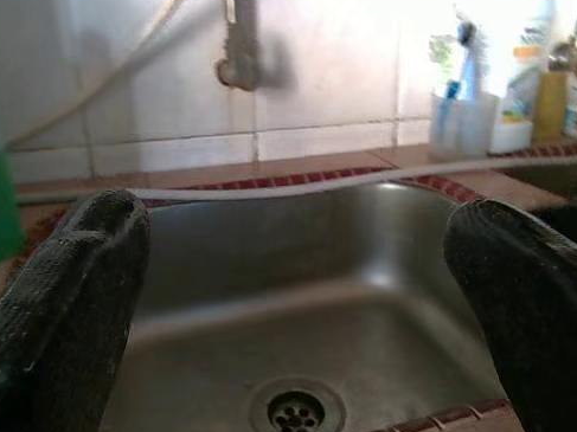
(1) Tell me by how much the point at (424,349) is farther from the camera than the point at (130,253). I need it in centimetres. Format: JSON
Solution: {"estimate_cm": 40.3}
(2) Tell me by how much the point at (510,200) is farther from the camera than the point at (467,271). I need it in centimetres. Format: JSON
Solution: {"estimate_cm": 36.5}
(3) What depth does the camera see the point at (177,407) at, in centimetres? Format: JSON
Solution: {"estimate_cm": 42.0}
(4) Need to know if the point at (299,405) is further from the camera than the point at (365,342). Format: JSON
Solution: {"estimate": false}
